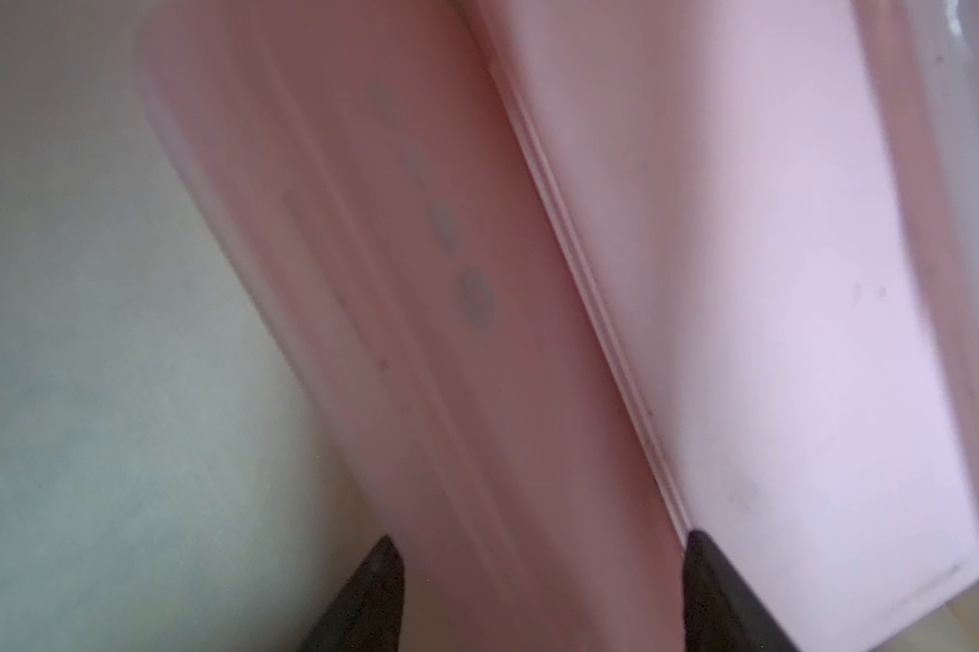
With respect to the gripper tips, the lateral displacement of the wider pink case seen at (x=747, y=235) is 4.1 centimetres to the right.
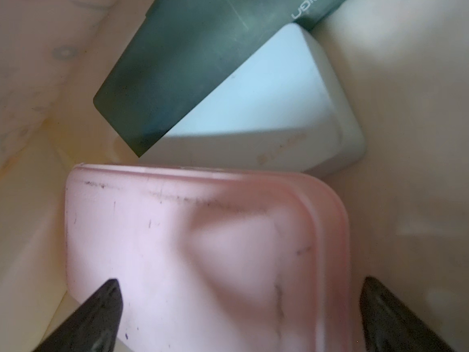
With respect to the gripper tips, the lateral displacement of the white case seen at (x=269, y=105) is 1.3 centimetres to the right.
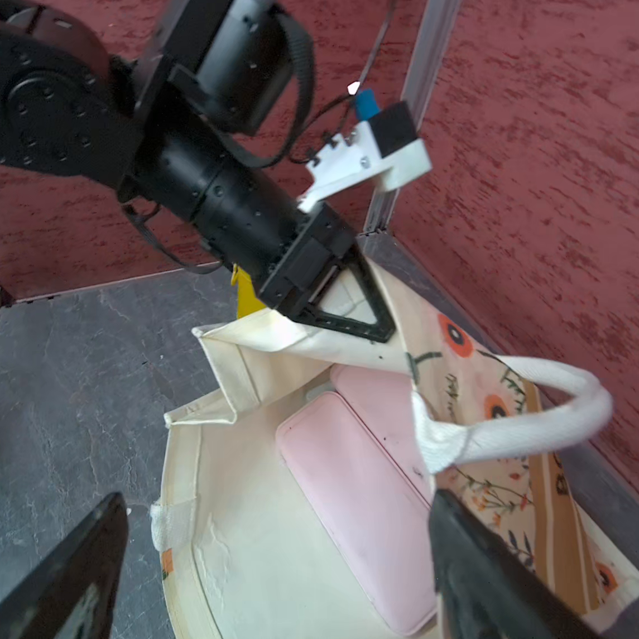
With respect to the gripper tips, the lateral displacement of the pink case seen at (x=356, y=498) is 8.3 centimetres to the right.
